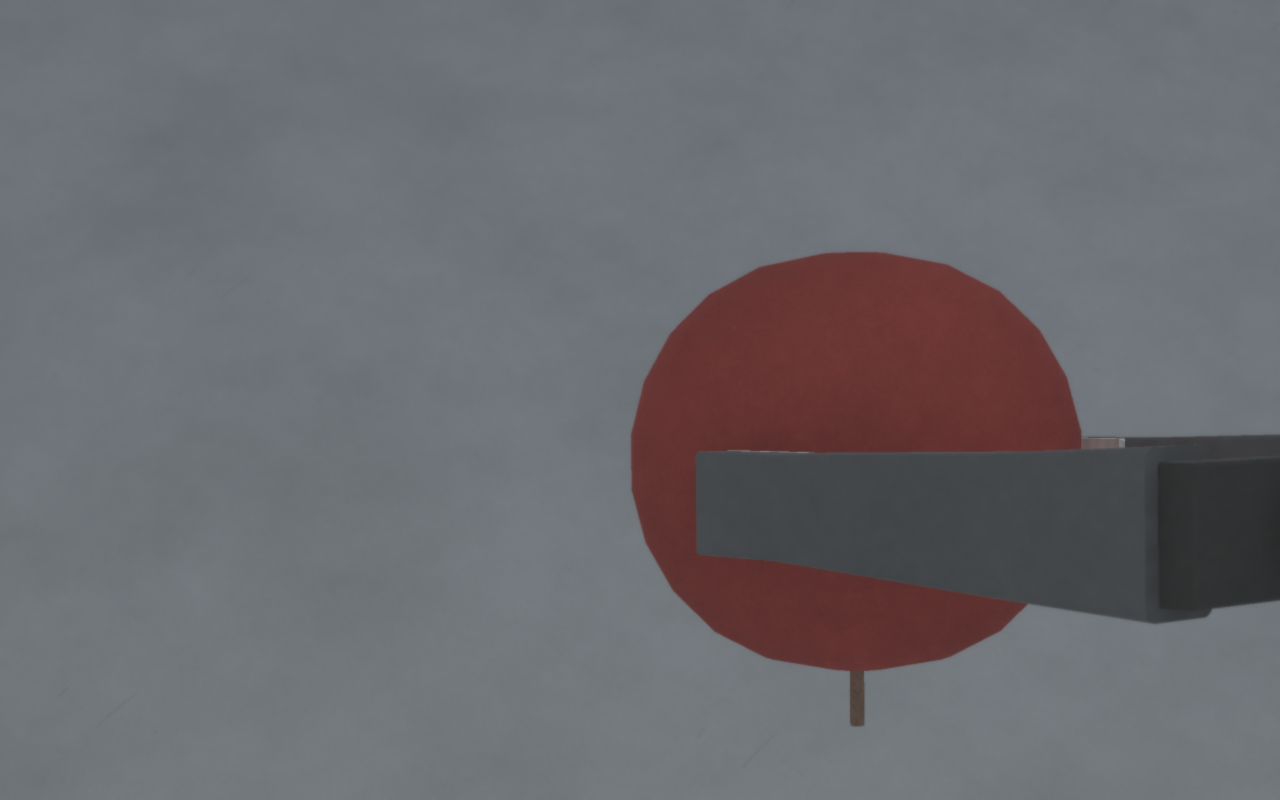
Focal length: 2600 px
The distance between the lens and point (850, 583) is 0.420 m.
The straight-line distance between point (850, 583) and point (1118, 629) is 0.357 m.
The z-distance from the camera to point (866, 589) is 0.421 m.
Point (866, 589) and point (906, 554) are 0.054 m apart.
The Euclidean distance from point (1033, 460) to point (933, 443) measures 0.072 m.
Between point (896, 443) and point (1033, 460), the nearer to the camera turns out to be point (1033, 460).
